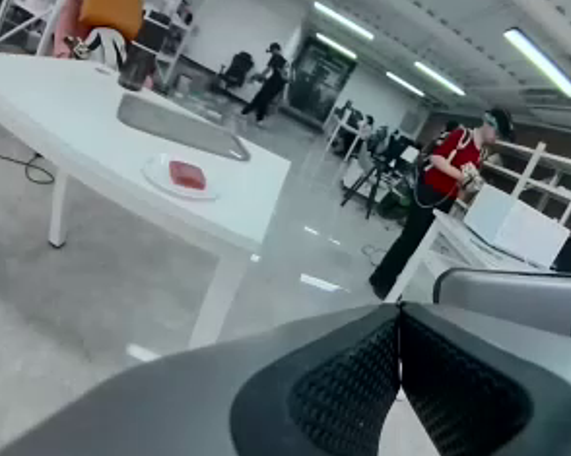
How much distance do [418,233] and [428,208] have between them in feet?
0.68

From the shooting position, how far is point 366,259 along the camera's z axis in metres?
2.56

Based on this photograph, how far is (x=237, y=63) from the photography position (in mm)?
4815

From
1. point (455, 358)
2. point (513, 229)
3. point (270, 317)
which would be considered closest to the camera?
point (455, 358)

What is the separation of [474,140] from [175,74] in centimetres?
487.8

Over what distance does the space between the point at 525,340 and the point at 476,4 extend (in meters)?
3.79

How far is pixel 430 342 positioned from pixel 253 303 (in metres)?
1.59

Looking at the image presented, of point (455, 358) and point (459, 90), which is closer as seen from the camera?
point (455, 358)

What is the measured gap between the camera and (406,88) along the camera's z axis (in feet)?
13.93

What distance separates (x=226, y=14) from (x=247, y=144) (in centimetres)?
499.1

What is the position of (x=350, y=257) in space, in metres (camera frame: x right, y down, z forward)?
(0.527, 0.254, 2.482)

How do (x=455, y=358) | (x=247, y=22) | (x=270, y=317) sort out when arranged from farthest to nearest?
1. (x=247, y=22)
2. (x=270, y=317)
3. (x=455, y=358)

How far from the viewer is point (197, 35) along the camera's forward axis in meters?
4.82

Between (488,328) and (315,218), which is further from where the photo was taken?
(315,218)

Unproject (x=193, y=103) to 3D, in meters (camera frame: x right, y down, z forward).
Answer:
(-1.535, -1.850, 4.556)

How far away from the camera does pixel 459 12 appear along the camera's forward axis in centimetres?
253.0

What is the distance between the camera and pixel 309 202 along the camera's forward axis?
126.97 inches

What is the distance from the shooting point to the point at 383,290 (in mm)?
2110

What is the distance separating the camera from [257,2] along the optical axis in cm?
434.7

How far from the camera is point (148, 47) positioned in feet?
2.79

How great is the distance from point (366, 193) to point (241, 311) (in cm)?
286.0

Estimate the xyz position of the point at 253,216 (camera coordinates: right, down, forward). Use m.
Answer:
(-0.062, -0.022, 0.604)
